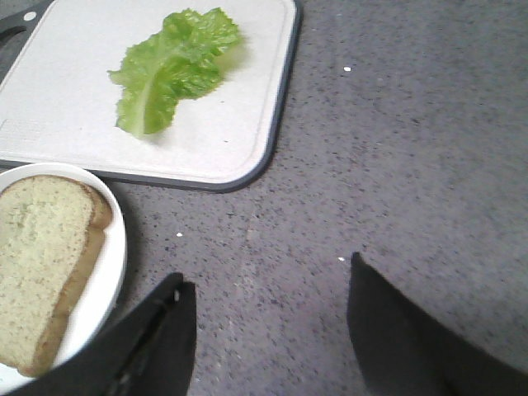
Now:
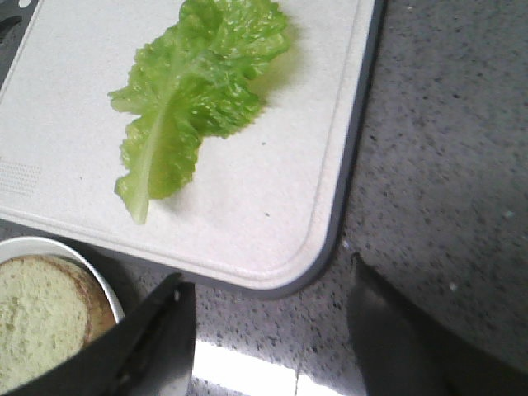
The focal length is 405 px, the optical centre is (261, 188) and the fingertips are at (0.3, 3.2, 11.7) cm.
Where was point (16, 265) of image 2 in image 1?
[28, 181]
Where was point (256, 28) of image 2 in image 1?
[217, 32]
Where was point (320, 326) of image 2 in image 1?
[261, 203]
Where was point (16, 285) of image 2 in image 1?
[27, 195]
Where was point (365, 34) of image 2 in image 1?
[288, 41]
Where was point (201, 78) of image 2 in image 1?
[180, 57]
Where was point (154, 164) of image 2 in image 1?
[146, 109]
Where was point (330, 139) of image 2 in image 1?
[266, 98]
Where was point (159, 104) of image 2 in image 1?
[148, 75]
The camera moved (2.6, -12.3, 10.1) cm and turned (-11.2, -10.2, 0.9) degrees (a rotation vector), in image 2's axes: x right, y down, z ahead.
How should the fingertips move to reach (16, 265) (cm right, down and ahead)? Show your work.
Same point in image 1: (28, 181)
Lens distortion: small
With the camera's turn undone = (28, 181) rotated by (11.2, 10.2, -0.9) degrees = (112, 107)
Shift in y = 107 - 265 = -158 px
Pixels from centre = 107 - 188 = -81 px
Depth = (focal length * move down - pixels from centre * move ahead) / shift = (405 * (-12.3) - (-81) * 10.1) / (-158) = (-4981.5 - (-818.1)) / (-158) = -4163.4 / (-158) = 26.4 cm
Right of the camera: about -15.8 cm
Down from the camera: about 4.9 cm
Offset = (right, down, depth) - fingertips = (-15.8, 4.9, 26.4) - (0.3, 3.2, 11.7) = (-16.1, 1.7, 14.7) cm
If I closed now, would that point be between the fingertips? no
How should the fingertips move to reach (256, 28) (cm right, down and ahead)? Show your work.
Same point in image 1: (217, 32)
Lens distortion: small
With the camera's turn undone = (217, 32) rotated by (11.2, 10.2, -0.9) degrees = (285, -67)
Shift in y = -67 - 28 = -95 px
Pixels from centre = -67 - 188 = -255 px
Depth = (focal length * move down - pixels from centre * move ahead) / shift = (405 * (-12.3) - (-255) * 10.1) / (-95) = (-4981.5 - (-2575.5)) / (-95) = -2406 / (-95) = 25.3 cm
Right of the camera = (x - centre x) * depth / focal length = (256 - 261) * 25.3 / 405 = -0.3 cm
Down from the camera = (y - centre y) * depth / focal length = (28 - 188) * 25.3 / 405 = -10.0 cm
Offset = (right, down, depth) - fingertips = (-0.3, -10.0, 25.3) - (0.3, 3.2, 11.7) = (-0.6, -13.2, 13.6) cm
If I closed now, would that point be between the fingertips? no
